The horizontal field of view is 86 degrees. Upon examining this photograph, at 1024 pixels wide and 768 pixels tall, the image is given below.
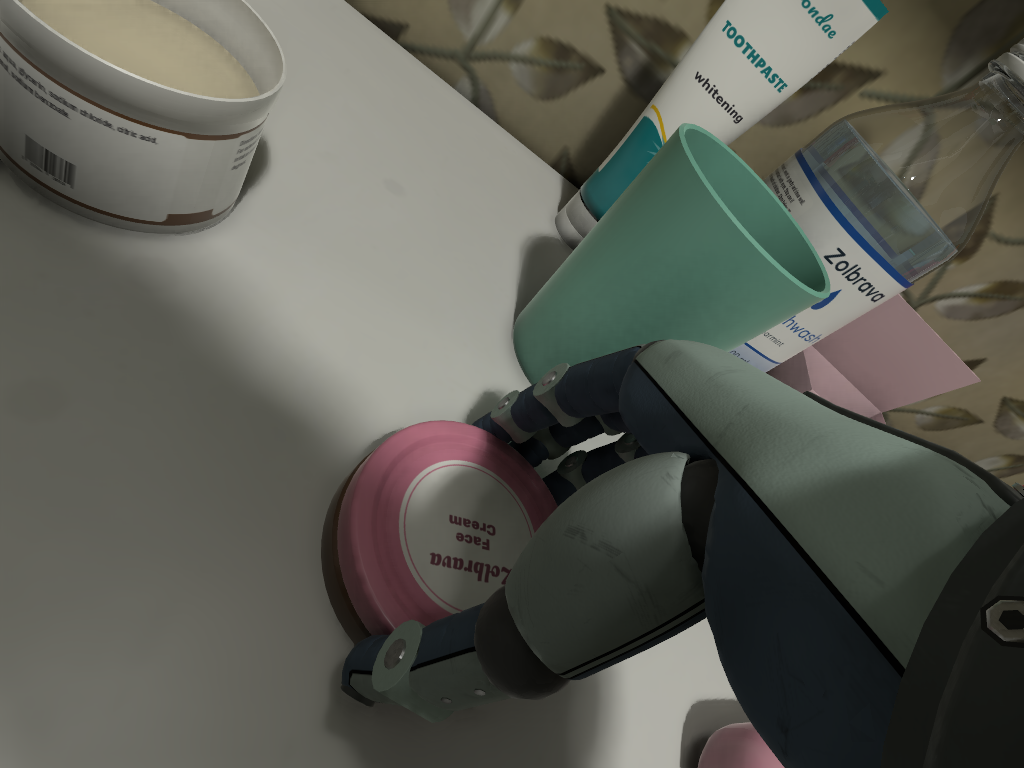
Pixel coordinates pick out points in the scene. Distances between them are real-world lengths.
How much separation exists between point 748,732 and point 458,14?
13.95 inches

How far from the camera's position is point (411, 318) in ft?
0.670

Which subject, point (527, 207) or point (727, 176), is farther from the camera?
point (527, 207)

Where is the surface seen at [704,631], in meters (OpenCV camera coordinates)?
(0.074, 0.095, 0.211)

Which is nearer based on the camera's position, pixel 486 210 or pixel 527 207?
pixel 486 210

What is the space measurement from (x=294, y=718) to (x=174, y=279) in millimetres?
118

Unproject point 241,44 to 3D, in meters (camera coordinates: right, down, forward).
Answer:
(-0.081, -0.102, 0.165)

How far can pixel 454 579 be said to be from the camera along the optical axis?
0.139 meters

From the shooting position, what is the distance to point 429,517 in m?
0.144

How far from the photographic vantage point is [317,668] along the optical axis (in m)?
0.126

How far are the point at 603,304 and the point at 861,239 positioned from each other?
0.138 metres

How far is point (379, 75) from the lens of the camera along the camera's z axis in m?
0.284

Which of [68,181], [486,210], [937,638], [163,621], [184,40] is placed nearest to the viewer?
[937,638]

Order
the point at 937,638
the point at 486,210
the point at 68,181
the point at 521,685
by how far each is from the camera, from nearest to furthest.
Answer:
the point at 937,638 → the point at 521,685 → the point at 68,181 → the point at 486,210

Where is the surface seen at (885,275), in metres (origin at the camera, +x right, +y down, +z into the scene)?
(0.174, -0.050, 0.255)

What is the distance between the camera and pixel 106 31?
0.144 m

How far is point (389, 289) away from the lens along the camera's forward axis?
0.205 metres

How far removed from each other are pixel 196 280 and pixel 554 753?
0.546 feet

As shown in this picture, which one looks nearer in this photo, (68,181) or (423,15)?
(68,181)

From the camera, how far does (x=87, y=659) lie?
10.3cm

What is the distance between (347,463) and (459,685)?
0.078m

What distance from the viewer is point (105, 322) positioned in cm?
13.7
